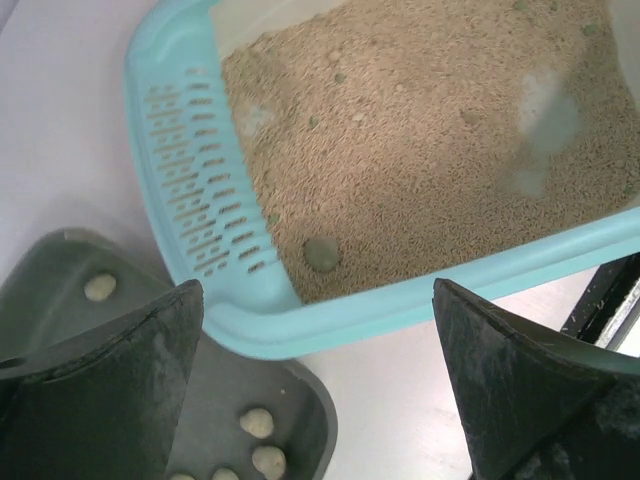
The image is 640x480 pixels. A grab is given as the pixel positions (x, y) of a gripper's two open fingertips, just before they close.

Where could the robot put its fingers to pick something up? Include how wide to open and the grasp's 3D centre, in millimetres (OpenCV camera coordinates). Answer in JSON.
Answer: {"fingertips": [[234, 429], [281, 412]], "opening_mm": 54, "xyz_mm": [-67, 187, 400]}

